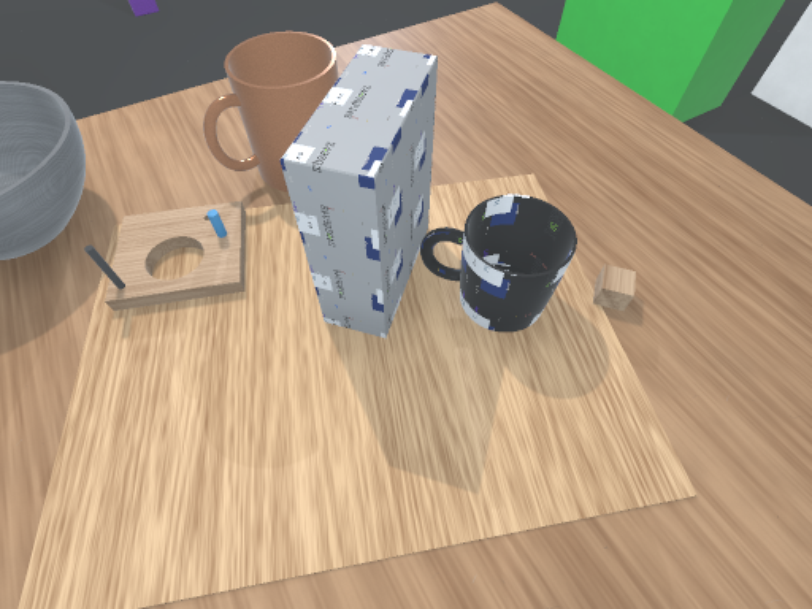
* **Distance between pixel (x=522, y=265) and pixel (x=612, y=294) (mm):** 71 mm
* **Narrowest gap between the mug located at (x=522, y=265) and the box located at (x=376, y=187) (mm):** 9 mm
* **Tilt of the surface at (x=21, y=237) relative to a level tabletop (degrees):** 59 degrees
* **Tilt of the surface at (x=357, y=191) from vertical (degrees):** 0 degrees
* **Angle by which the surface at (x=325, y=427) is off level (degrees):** 0 degrees
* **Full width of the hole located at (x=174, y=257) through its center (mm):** 46 mm
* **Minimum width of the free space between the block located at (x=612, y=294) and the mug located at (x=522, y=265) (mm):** 37 mm
